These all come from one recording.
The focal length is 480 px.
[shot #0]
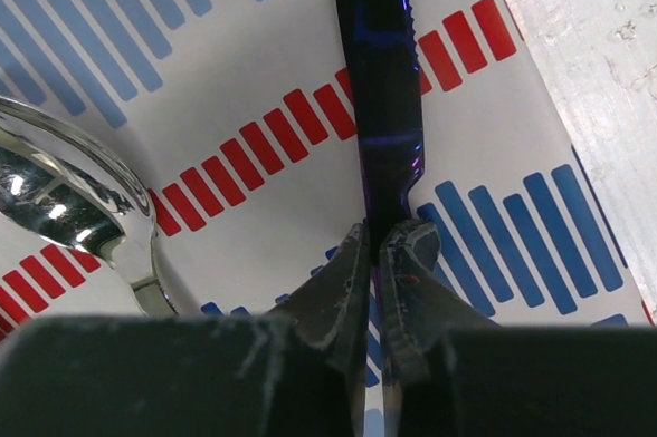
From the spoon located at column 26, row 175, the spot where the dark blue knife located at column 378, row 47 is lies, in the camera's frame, 9 cm to the right, 3 cm up and 1 cm forward.
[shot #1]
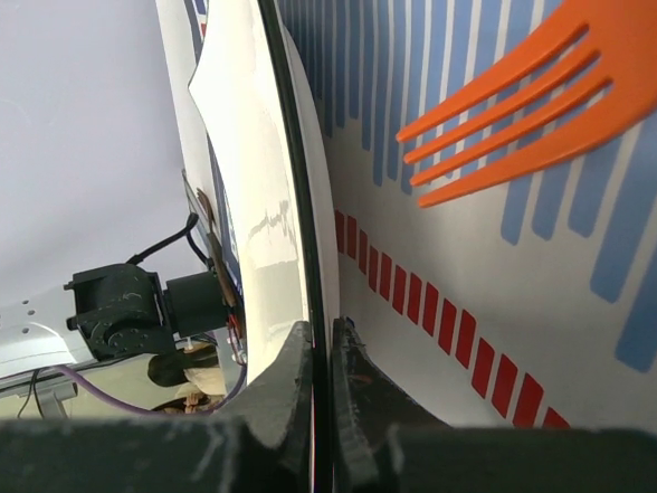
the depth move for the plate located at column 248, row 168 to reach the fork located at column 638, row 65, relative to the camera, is closer
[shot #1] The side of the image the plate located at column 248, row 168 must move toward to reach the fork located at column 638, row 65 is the right.
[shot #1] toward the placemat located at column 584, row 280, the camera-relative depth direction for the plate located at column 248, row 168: closer
